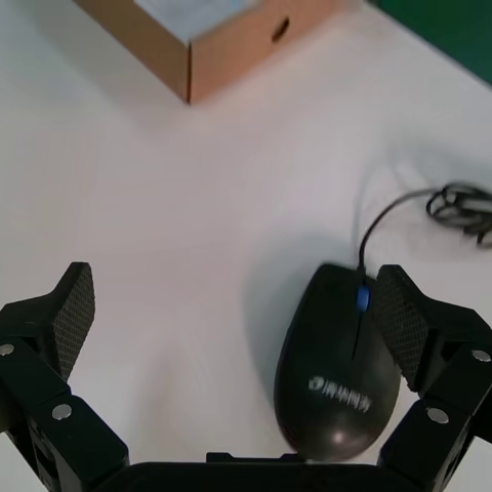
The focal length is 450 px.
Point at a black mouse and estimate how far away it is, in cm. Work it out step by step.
Pixel: (338, 373)
Opposite edges: (282, 352), (398, 381)
Span in the image = sqrt((398 - 282)^2 + (381 - 352)^2) = 120 px
Physical span ≈ 6.1 cm
Distance from the camera = focal length * physical span / span in the image = 450 * 6.1 / 120 = 22.9 cm
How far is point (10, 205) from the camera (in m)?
0.282
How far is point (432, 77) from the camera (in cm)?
37.2
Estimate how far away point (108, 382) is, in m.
0.243
